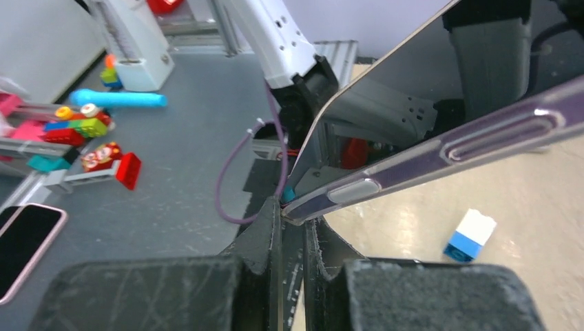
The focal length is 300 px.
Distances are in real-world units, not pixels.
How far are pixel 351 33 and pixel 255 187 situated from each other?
415mm

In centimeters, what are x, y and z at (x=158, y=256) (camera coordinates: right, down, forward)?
(-20.4, 12.7, 43.6)

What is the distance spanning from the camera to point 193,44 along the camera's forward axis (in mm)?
791

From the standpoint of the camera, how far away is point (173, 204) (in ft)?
1.598

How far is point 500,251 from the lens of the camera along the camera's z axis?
0.365 m

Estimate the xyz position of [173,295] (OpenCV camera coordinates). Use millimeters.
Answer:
(-13, 13, 32)

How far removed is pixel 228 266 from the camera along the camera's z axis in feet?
0.111

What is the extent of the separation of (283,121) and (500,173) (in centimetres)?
32.2

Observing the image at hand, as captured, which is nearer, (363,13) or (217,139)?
(217,139)

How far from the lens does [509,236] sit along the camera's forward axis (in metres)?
0.373

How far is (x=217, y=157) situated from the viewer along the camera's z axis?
20.97 inches

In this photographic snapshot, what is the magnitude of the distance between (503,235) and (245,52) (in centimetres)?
63.3

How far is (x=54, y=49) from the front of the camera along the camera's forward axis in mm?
2177

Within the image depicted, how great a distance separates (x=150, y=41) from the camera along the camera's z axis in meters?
0.668

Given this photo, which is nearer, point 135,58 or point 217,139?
point 217,139

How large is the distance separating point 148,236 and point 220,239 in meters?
0.121

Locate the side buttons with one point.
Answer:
(353, 190)
